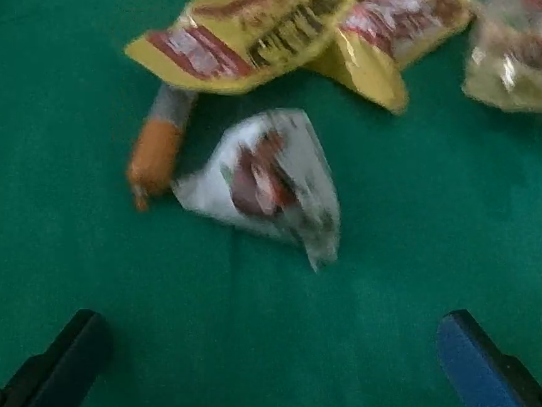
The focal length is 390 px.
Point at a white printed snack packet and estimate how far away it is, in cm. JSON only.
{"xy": [266, 179], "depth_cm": 10.6}
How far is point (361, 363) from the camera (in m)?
0.113
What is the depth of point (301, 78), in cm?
17.3
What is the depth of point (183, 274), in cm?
12.4
